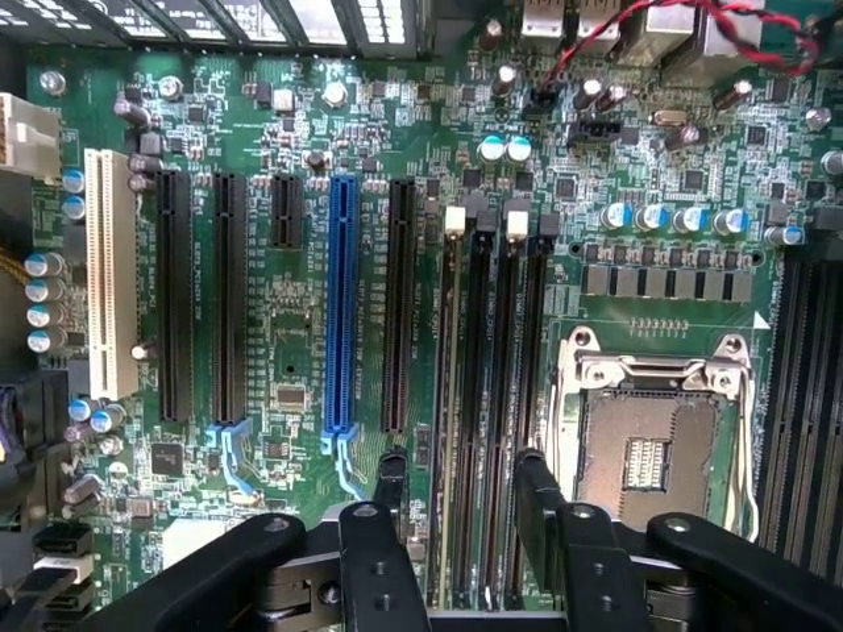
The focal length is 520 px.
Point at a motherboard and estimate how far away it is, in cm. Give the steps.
Position in the image: (329, 263)
Edges: (36, 311), (776, 311)
Apparent span = 776 - 36 = 740 px
True span ≈ 26.9 cm
Depth = focal length · true span / apparent span = 520 · 26.9 / 740 = 18.9 cm
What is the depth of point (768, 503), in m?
0.195
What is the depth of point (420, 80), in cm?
18.2
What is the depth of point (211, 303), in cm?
19.1
